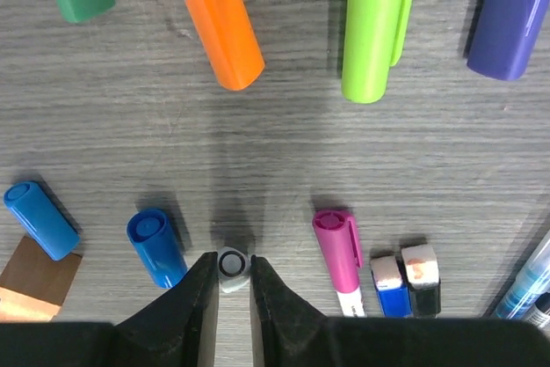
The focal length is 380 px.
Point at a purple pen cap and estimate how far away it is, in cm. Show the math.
Pixel: (509, 24)
Opposite edges: (477, 24), (534, 43)
Size in the image = √((534 − 477)² + (43 − 24)²) = 60 px
Real size ≈ 1.2 cm
Distance = focal length × real size ÷ size in the image = 380 × 1.2 ÷ 60 = 7.6 cm
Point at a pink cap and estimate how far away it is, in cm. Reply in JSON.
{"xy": [336, 229], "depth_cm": 12.8}
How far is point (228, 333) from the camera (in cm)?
21.0
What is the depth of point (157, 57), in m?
0.099
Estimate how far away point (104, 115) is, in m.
0.112
